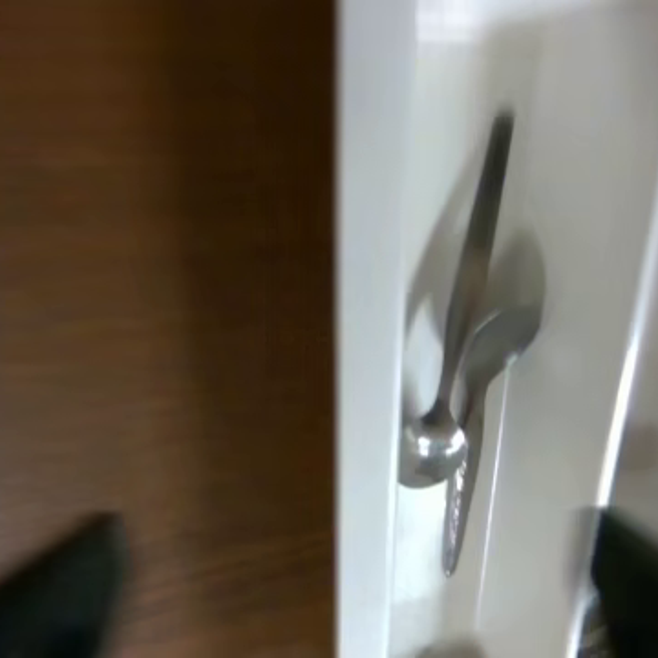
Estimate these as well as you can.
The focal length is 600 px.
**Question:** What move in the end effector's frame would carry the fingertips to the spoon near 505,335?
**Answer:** 52 mm right, 21 mm down, 115 mm forward

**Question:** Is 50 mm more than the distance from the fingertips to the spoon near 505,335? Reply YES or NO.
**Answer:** NO

